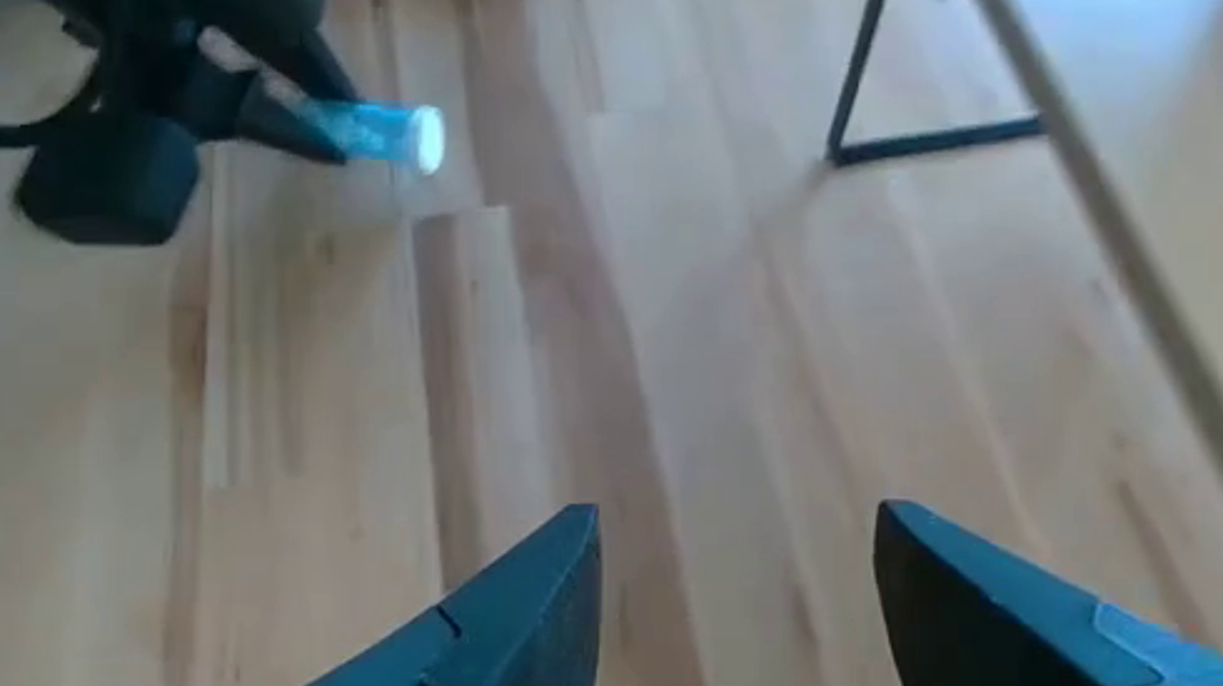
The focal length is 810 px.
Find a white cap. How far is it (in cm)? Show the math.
Location: (423, 135)
Edge pixels: (424, 108), (424, 173)
Size in pixels = 173 − 108 = 65 px
Real size ≈ 2.9 cm
Distance = focal length × real size ÷ size in pixels = 810 × 2.9 ÷ 65 = 36.1 cm
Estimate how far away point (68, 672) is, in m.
0.28
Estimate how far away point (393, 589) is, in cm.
29.4
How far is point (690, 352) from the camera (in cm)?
34.1
